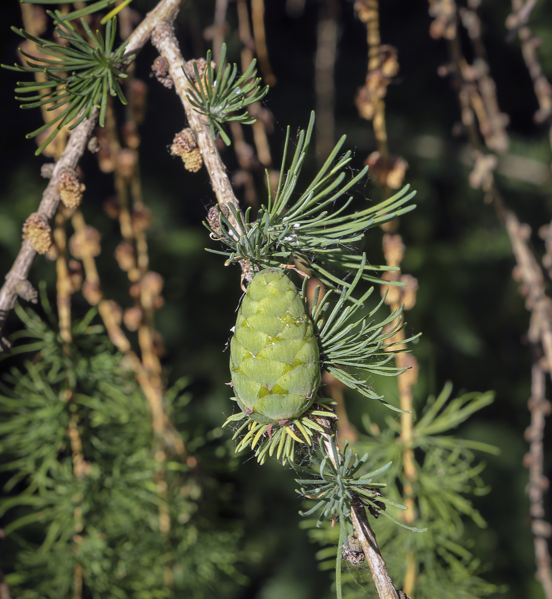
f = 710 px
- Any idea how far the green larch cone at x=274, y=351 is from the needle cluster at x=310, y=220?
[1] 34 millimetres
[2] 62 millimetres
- 1
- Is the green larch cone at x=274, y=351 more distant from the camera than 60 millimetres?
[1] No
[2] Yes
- 2
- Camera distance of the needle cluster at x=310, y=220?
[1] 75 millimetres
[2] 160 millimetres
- 2
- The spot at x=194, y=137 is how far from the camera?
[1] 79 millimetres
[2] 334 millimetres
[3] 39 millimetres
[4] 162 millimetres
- 4
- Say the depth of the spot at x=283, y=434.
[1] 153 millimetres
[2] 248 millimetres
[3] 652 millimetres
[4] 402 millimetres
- 1
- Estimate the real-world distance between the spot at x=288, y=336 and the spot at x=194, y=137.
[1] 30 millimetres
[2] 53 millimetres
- 2
